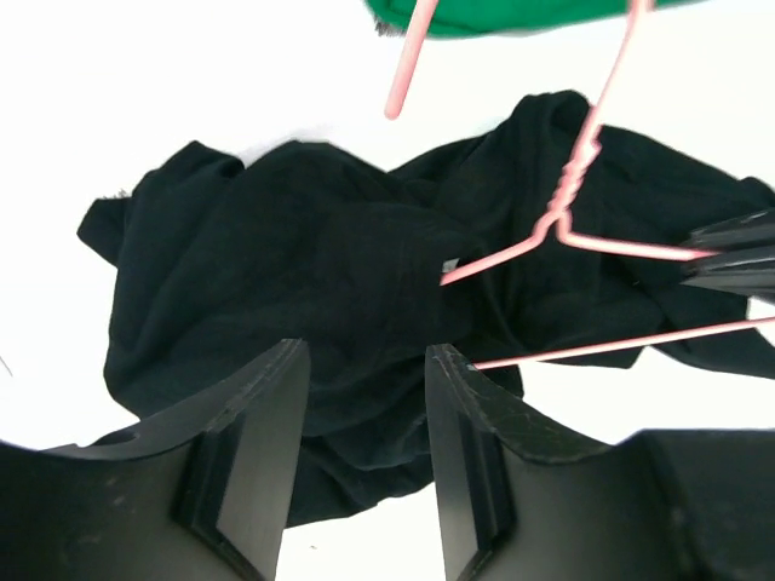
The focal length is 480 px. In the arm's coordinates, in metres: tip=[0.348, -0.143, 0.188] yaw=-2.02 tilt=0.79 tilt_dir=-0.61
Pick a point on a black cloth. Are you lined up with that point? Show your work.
Black cloth: at (313, 245)
Going straight down, the gripper lands at: (343, 315)
Error right in the picture ≈ -0.014 m
Error up in the picture ≈ 0.034 m
Picture right, in the arm's axes = (cos(yaw), sin(yaw)) = (cos(-2.02), sin(-2.02)) = (-0.434, -0.901)
Picture up, in the arm's axes = (-sin(yaw), cos(yaw)) = (0.901, -0.434)
Move = error right · picture right + error up · picture up = -0.014 · (-0.434, -0.901) + 0.034 · (0.901, -0.434) = (0.037, -0.002) m
Target = tip + move = (0.348, -0.143) + (0.037, -0.002) = (0.385, -0.145) m
Distance to move = √(0.037² + (-0.002)²) = 0.037 m
Lined up (within 0.02 m)? 0.037 ≥ 0.02, so no
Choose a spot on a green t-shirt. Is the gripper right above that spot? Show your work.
Green t-shirt: at (458, 18)
Going straight down, the gripper lands at: (343, 315)
Error right in the picture ≈ 0.076 m
Error up in the picture ≈ 0.174 m
Picture right, in the arm's axes = (cos(yaw), sin(yaw)) = (cos(-2.02), sin(-2.02)) = (-0.434, -0.901)
Picture up, in the arm's axes = (-sin(yaw), cos(yaw)) = (0.901, -0.434)
Move = error right · picture right + error up · picture up = 0.076 · (-0.434, -0.901) + 0.174 · (0.901, -0.434) = (0.124, -0.144) m
Target = tip + move = (0.348, -0.143) + (0.124, -0.144) = (0.472, -0.287) m
Distance to move = √(0.124² + (-0.144)²) = 0.190 m
Lined up (within 0.02 m)? 0.190 ≥ 0.02, so no
